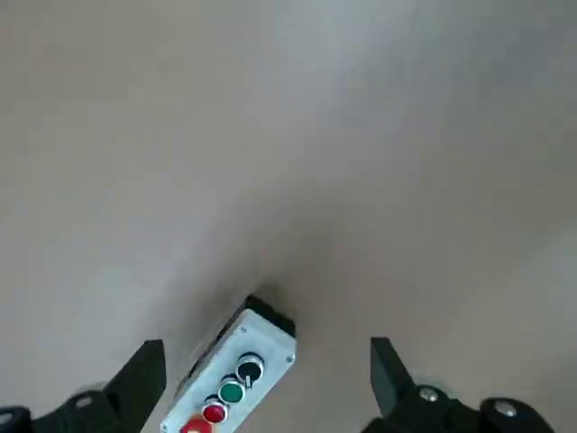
Operator: How far does the box at (236, 370) sit from the spot at (321, 309)? Roughly is fine. Reply in plain English.
Robot: Straight-line distance, the spot at (321, 309) to the box at (236, 370): 121 mm.
Operator: How far does the spot at (75, 339) sit from the spot at (526, 336)? Roughly is fine. Reply in plain English.
Robot: Straight-line distance, the spot at (526, 336) to the spot at (75, 339): 559 mm.
Operator: How far does the spot at (475, 255) sit from the spot at (386, 195)? Roughly is fine. Reply in plain English.
Robot: Straight-line distance, the spot at (386, 195) to the spot at (475, 255): 128 mm.
Operator: How far does the spot at (326, 242) sit from the spot at (528, 284)? Roughly is fine. Reply in plain English.
Robot: Straight-line distance, the spot at (528, 284) to the spot at (326, 242): 244 mm.
Operator: From this vantage point, how far off is the spot at (326, 242)? Roughly is fine. Use a full sentence.
Robot: The camera sees the spot at (326, 242) at a depth of 398 mm.
Operator: Given 200 mm, is the box at (236, 370) nearer the camera than that? (Y/N)
Robot: N
